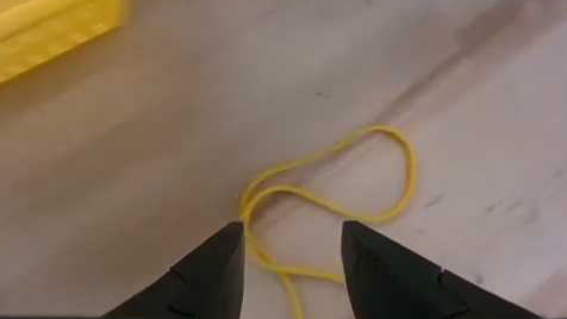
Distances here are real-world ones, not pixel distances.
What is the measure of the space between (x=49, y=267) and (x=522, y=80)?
196 millimetres

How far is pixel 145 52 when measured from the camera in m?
0.131

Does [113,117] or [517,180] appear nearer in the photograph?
[113,117]

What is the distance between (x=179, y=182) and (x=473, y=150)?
0.383 ft

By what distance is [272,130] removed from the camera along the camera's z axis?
14.1 centimetres

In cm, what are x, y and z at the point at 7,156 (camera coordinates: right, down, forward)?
(-9.1, -0.1, 12.2)

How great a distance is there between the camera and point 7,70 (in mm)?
113

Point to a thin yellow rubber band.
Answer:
[329,207]

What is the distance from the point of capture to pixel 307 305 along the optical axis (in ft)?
0.474

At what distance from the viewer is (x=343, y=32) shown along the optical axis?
0.147m

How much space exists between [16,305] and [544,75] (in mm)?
221

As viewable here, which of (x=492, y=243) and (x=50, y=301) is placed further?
(x=492, y=243)

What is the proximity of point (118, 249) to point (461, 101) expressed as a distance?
142 millimetres

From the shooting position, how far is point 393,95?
15.2 centimetres

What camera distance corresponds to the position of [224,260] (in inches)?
3.05

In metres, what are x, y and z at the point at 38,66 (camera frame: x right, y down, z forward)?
(-0.082, -0.031, 0.124)

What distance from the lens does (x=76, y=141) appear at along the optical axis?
126 millimetres
